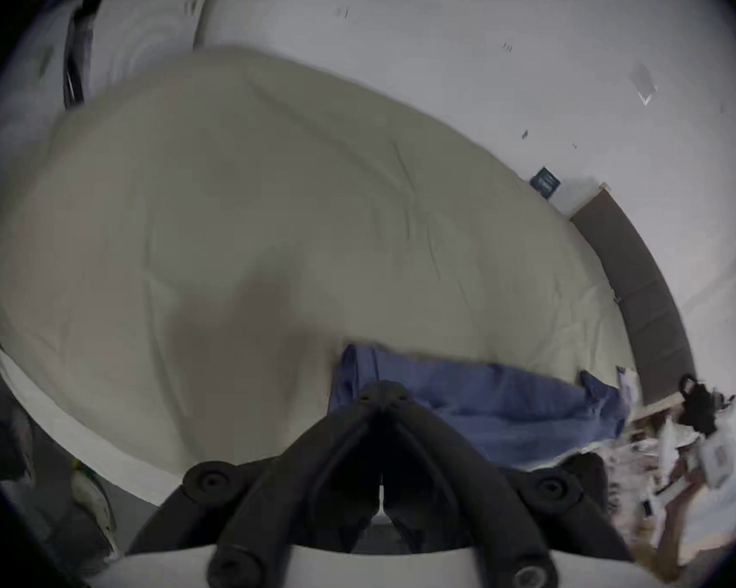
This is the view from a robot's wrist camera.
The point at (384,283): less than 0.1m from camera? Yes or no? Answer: No
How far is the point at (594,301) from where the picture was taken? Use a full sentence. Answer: The point at (594,301) lies at roughly 0.588m from the camera.
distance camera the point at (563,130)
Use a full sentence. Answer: Measured from the camera, the point at (563,130) is 0.747m away.
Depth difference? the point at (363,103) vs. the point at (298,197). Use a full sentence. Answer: The distance from the camera to the point at (363,103) minus the distance to the point at (298,197) comes out to 0.237m.
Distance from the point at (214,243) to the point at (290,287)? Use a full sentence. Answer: The real-world distance between the point at (290,287) and the point at (214,243) is approximately 0.082m.
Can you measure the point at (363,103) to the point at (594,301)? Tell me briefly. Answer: Straight-line distance, the point at (363,103) to the point at (594,301): 0.929m.
